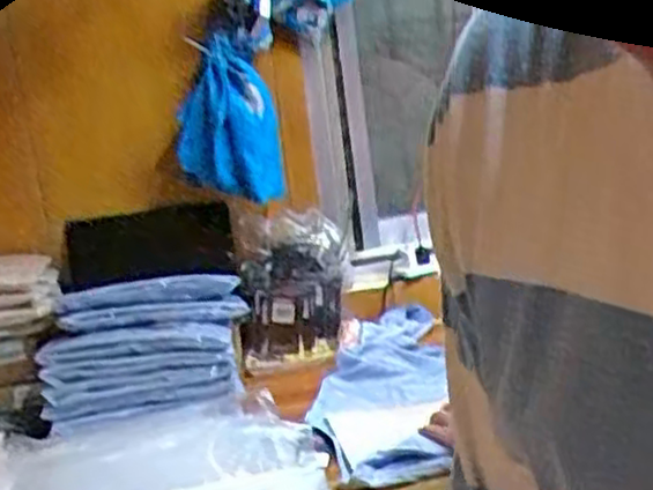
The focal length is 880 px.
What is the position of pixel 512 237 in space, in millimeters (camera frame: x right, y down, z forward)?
(61, -2, 288)

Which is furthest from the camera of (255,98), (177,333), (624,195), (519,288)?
(255,98)

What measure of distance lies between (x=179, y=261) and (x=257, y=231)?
307 mm

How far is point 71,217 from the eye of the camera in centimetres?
150.7

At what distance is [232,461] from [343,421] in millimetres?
244

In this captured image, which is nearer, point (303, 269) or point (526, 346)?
point (526, 346)

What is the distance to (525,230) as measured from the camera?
282 mm

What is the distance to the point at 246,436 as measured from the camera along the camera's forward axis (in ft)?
3.449

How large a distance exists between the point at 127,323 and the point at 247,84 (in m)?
0.408

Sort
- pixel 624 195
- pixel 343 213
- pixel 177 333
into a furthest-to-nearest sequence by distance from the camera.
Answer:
pixel 343 213
pixel 177 333
pixel 624 195

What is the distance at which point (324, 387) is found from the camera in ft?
4.092

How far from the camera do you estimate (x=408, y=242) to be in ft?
5.263

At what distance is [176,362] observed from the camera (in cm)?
119.6

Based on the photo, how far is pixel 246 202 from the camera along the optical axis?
139.7cm

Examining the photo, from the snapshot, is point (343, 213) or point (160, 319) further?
point (343, 213)

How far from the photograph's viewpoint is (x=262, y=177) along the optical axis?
1.369 m

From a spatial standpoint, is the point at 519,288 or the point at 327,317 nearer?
the point at 519,288

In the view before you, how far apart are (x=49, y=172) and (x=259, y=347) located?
474 mm

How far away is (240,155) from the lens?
135.1 cm

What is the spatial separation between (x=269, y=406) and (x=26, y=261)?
0.561m

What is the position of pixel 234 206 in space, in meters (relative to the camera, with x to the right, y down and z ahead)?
(-0.153, -0.064, 1.451)

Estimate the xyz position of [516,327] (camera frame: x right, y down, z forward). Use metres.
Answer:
(0.061, 0.027, 0.285)

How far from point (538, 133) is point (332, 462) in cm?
81.0
